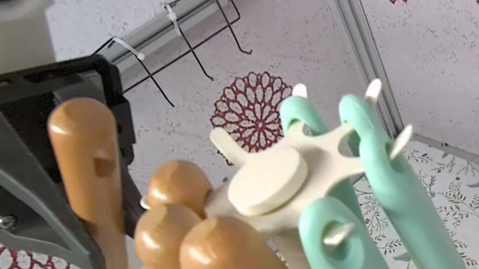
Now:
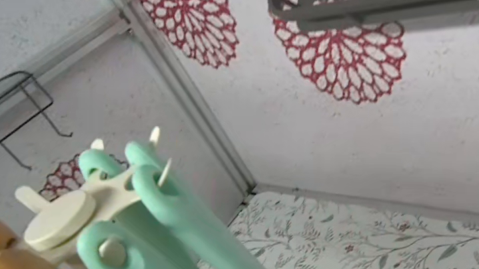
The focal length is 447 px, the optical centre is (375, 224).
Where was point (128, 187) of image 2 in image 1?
[344, 152]
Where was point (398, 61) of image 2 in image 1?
out of view
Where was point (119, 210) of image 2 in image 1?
[336, 182]
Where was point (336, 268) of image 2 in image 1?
[478, 240]
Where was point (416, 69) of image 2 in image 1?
out of view
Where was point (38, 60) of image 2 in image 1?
out of view
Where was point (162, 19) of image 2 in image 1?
out of view
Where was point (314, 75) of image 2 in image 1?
out of view
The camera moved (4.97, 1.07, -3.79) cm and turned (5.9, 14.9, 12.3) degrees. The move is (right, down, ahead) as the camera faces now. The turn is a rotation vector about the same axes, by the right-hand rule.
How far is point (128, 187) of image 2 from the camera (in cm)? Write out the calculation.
In image 1: (344, 152)
Lens distortion: small, but non-square pixels can throw off triangulation
Depth: about 18.4 cm
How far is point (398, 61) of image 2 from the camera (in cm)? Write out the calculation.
In image 1: out of view, so can't triangulate
Depth: about 58.6 cm
